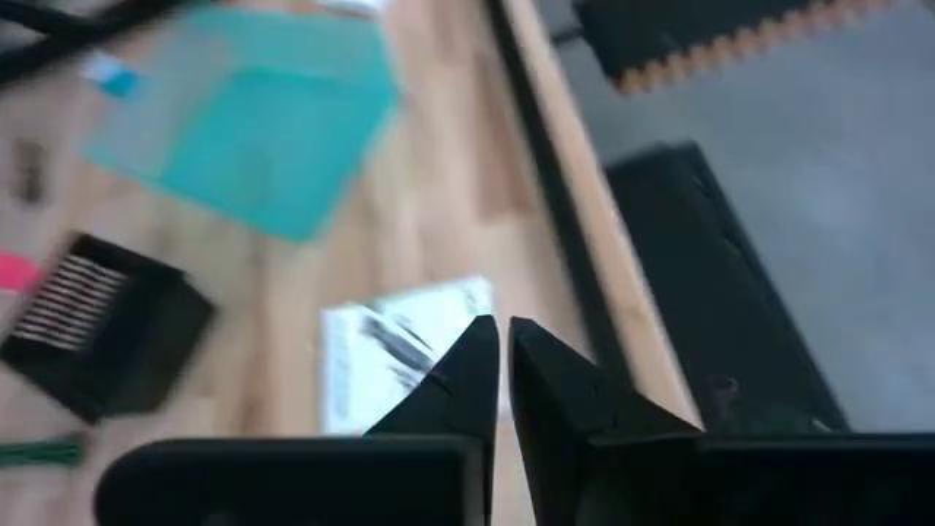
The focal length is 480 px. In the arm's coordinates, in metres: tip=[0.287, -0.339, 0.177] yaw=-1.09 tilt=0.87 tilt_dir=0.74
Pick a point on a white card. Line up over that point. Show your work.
White card: pixel (396, 351)
Spot straight below the gripper: (578, 436)
Error right in the image ≈ -0.107 m
Error up in the image ≈ 0.054 m
Image right, in the arm's axes = (cos(yaw), sin(yaw)) = (cos(-1.09), sin(-1.09)) = (0.462, -0.887)
Image up, in the arm's axes = (-sin(yaw), cos(yaw)) = (0.887, 0.462)
Move = error right × image right + error up × image up = -0.107 × (0.462, -0.887) + 0.054 × (0.887, 0.462) = (-0.002, 0.120) m
New position = tip + move = (0.287, -0.339) + (-0.002, 0.120) = (0.285, -0.219) m
Length of the move = √((-0.002)² + 0.120²) = 0.120 m
Lined up before moving (within 0.02 m)? 0.120 ≥ 0.02, so no
